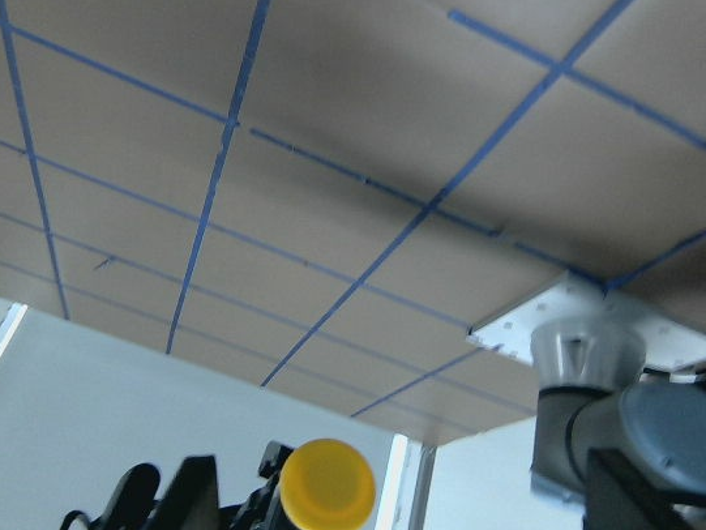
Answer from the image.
Q: In the direction the gripper is pointing, how far off is the yellow button at pixel x=326, y=483, in inches?
A: 5.2 inches
Q: Find the left/right offset of the yellow button at pixel x=326, y=483 relative to the tips of the gripper. (Unit: inches)
A: 1.0 inches to the left
Q: Given the wrist camera frame, should the end effector be moved up or down to point directly at the yellow button at pixel x=326, y=483?
A: Down
